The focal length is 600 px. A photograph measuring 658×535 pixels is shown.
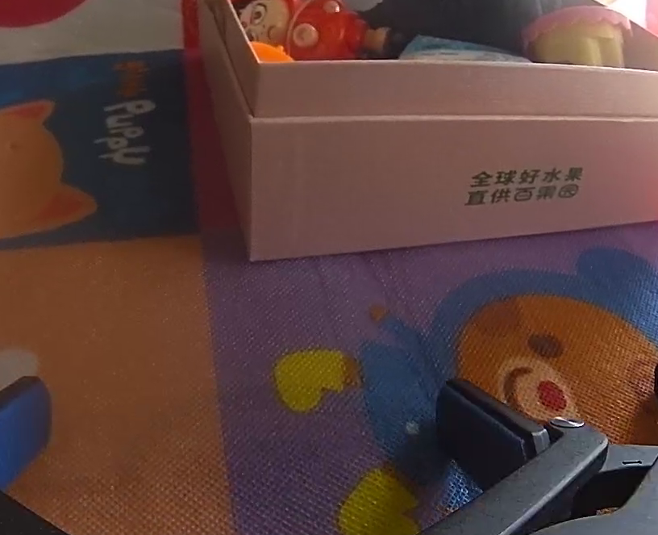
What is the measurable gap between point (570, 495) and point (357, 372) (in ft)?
0.289

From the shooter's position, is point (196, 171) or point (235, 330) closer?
point (235, 330)

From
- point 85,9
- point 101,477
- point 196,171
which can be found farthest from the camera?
point 85,9

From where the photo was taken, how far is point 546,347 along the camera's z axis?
0.182 meters

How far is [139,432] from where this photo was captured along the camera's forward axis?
146 millimetres

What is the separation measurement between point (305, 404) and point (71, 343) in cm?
7.1

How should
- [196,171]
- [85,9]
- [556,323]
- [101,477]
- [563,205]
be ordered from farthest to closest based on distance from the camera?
[85,9] > [196,171] > [563,205] > [556,323] > [101,477]

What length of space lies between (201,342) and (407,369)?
0.060m

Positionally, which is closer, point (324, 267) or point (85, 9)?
point (324, 267)

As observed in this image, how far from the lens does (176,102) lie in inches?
11.46

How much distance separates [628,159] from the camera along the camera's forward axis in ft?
0.692

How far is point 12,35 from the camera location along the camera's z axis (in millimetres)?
328

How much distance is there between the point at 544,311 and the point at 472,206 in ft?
0.143

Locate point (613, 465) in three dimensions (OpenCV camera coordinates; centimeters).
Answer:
(5.0, 3.4, 9.3)

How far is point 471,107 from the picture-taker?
180 mm

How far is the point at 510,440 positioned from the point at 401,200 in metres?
0.104

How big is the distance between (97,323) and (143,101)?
15.8cm

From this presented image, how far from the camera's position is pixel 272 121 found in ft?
0.547

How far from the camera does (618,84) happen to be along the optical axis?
19.0cm

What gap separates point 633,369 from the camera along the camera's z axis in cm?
17.7

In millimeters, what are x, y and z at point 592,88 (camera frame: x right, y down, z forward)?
(93, -60, 188)

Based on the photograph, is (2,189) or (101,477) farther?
(2,189)

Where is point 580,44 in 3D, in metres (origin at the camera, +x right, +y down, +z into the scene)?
(0.114, -0.096, 0.238)
